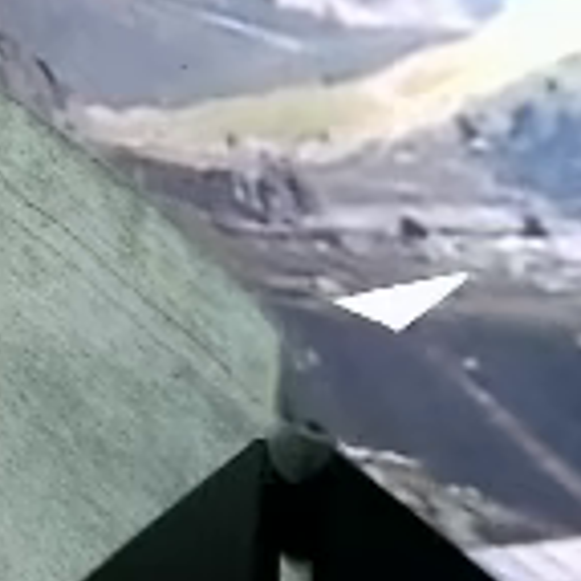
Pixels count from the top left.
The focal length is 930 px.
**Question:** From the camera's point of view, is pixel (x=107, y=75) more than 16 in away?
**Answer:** no

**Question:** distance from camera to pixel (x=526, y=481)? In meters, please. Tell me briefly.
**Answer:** The depth of pixel (x=526, y=481) is 0.167 m.

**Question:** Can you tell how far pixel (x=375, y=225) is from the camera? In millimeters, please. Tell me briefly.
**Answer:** The depth of pixel (x=375, y=225) is 169 mm.

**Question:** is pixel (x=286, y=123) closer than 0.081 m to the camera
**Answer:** no

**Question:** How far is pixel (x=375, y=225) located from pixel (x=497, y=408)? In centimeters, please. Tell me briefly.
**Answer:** The distance separating pixel (x=375, y=225) and pixel (x=497, y=408) is roughly 3.9 cm.

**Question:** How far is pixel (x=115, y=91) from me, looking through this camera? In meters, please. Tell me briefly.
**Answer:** The range from the camera to pixel (x=115, y=91) is 0.189 m.

